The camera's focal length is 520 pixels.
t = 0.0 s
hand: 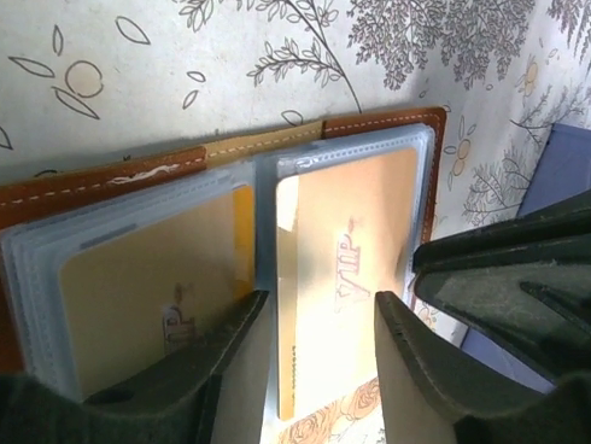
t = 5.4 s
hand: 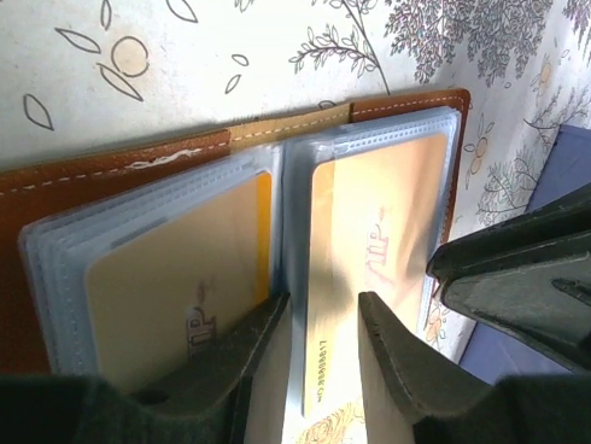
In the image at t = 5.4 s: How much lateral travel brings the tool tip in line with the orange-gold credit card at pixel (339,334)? Right: 0.2 inches
